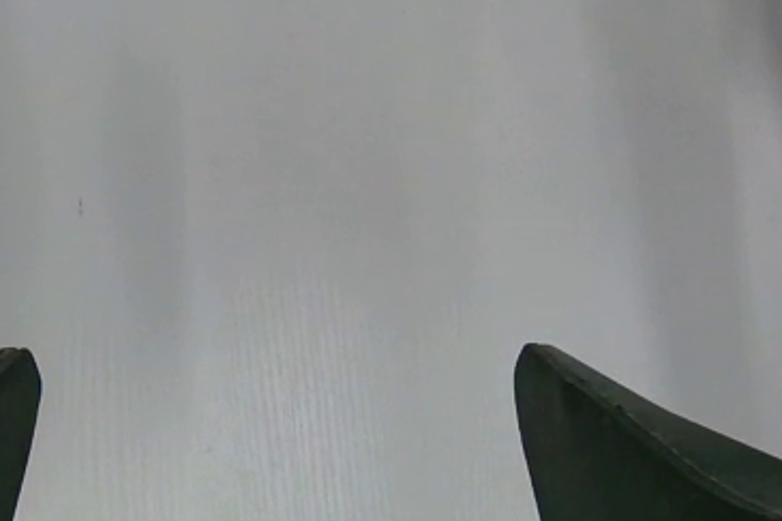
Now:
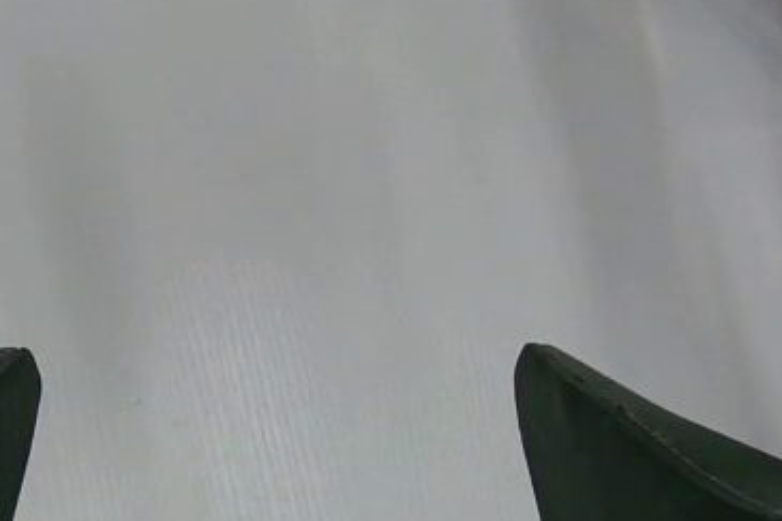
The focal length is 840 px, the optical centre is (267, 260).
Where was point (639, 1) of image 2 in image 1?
[753, 88]
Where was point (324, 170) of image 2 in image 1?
[413, 235]
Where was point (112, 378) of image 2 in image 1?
[185, 420]
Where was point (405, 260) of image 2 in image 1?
[484, 332]
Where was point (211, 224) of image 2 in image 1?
[297, 278]
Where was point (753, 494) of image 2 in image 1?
on the gripper
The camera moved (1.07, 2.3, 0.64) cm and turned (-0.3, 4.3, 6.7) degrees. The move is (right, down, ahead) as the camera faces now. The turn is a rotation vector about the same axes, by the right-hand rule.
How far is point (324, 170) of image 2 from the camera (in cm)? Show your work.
Same point in image 1: (413, 235)
Lens distortion: small
With the camera's turn undone = (413, 235) rotated by (0.3, -4.3, -6.7) degrees = (345, 218)
Disparity in y = 218 - 170 = 48 px
Pixels from centre = 218 - 260 = -42 px
Depth = (focal length * move down - pixels from centre * move ahead) / disparity = (840 * 2.3 - (-42) * 0.64) / 48 = (1932 - (-26.88)) / 48 = 1958.88 / 48 = 40.8 cm
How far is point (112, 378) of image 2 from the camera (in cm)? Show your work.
Same point in image 1: (185, 420)
Lens distortion: small
With the camera's turn undone = (185, 420) rotated by (0.3, -4.3, -6.7) degrees = (140, 429)
Disparity in y = 429 - 378 = 51 px
Pixels from centre = 429 - 260 = 169 px
Depth = (focal length * move down - pixels from centre * move ahead) / disparity = (840 * 2.3 - 169 * 0.64) / 51 = (1932 - 108.16) / 51 = 1823.84 / 51 = 35.8 cm
